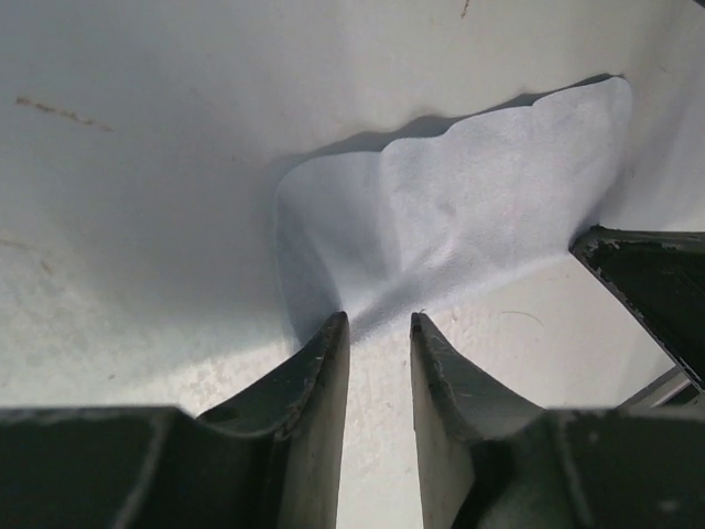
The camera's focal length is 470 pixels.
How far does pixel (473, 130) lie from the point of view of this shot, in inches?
5.5 in
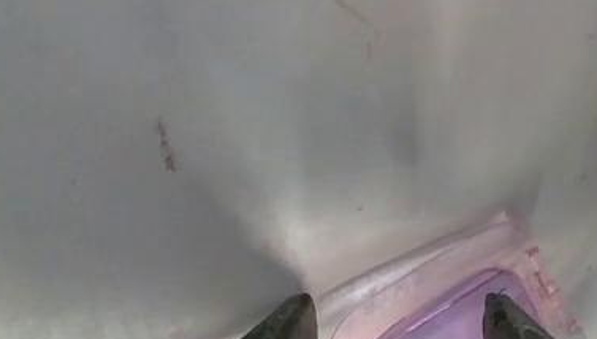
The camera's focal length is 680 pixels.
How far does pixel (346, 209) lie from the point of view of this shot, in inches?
5.6 in
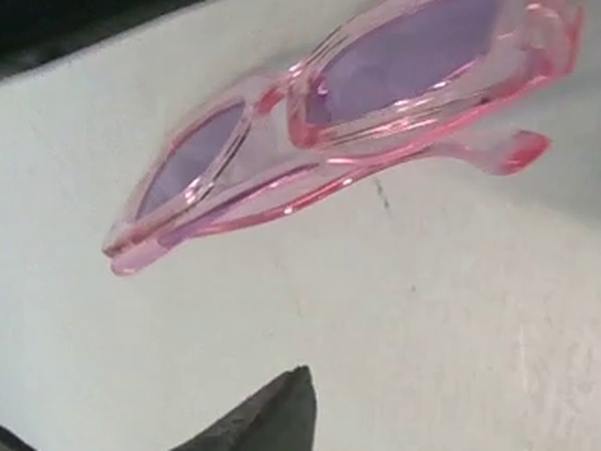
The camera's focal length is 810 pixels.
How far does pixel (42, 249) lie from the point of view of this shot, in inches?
13.0 in
